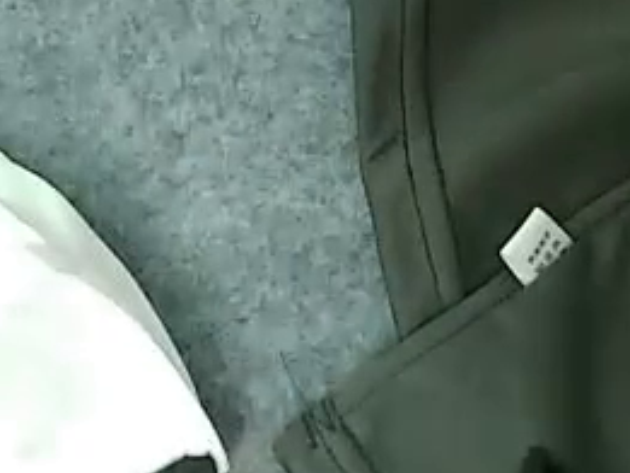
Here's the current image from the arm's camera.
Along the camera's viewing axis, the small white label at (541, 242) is 0.261 m out.
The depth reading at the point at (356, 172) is 0.265 m.
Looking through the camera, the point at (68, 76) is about 0.268 m away.
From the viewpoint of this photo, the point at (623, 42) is 0.265 m away.
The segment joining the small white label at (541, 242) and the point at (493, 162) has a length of 0.022 m.
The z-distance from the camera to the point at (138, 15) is 0.268 m.
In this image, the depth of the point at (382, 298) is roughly 0.263 m.
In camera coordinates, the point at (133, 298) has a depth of 0.246 m.
